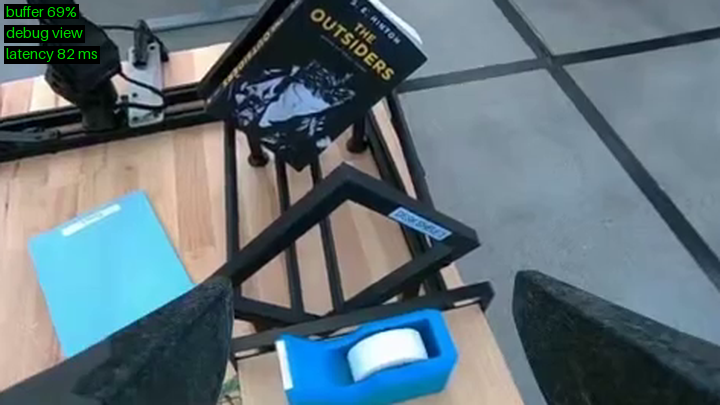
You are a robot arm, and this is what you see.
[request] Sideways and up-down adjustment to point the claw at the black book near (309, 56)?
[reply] 33 mm left, 29 mm up
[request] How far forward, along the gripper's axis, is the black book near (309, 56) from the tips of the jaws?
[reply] 444 mm
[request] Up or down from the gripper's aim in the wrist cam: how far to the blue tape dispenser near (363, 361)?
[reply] 158 mm down
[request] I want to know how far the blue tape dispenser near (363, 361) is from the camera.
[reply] 337 mm
